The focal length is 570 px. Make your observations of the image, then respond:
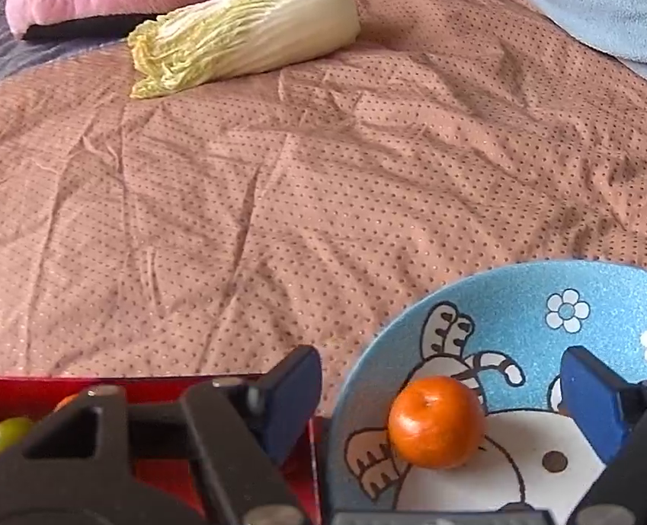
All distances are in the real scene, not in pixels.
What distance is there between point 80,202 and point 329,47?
0.804 feet

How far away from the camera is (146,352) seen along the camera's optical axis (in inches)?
11.15

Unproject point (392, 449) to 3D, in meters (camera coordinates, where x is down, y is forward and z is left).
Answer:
(0.080, 0.232, -0.027)

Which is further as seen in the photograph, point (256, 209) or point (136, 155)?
point (136, 155)

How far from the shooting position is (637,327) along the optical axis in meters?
0.245

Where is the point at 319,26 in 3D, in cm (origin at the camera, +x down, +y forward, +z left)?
(-19.5, 44.5, 0.9)

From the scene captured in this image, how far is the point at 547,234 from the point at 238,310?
171mm

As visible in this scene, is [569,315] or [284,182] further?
[284,182]

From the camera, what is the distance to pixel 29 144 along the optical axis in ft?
1.450

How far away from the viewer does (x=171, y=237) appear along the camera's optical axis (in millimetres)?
343

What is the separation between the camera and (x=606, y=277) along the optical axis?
25.3cm

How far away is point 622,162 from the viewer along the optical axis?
1.092 ft

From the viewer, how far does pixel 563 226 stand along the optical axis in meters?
0.299

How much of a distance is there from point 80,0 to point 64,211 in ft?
0.978

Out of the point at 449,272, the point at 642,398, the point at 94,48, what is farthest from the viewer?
the point at 94,48

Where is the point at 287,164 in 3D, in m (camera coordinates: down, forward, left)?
(-0.064, 0.369, 0.024)

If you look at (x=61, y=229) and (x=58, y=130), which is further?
(x=58, y=130)

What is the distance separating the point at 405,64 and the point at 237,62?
143 mm

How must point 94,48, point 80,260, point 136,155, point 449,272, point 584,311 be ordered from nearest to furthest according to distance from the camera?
point 584,311 < point 449,272 < point 80,260 < point 136,155 < point 94,48

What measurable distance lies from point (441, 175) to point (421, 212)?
0.134ft

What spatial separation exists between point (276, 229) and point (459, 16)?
27.7cm

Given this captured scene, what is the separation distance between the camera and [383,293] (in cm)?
29.1

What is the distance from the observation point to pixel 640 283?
0.245 metres
